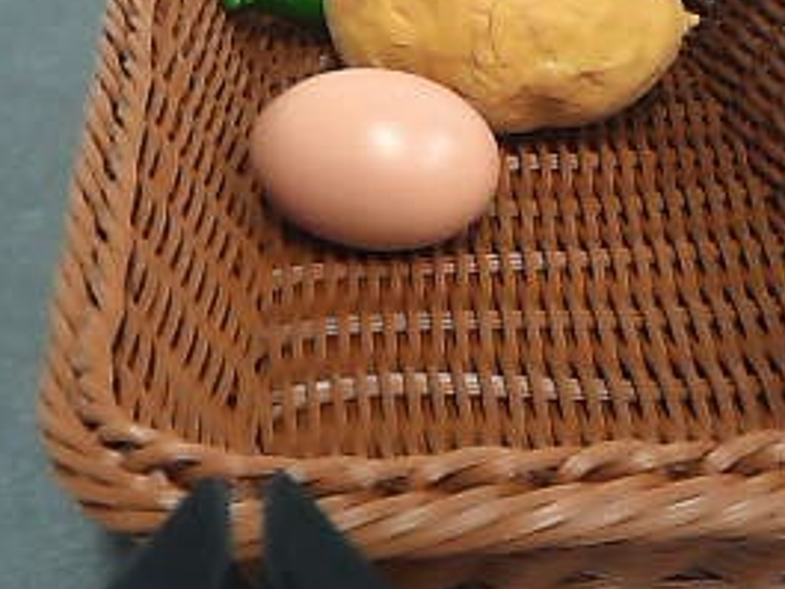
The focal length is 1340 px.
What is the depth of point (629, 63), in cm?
33.9
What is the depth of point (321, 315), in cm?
31.2
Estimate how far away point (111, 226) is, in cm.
25.8
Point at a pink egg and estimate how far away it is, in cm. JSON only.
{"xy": [380, 161], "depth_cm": 30.8}
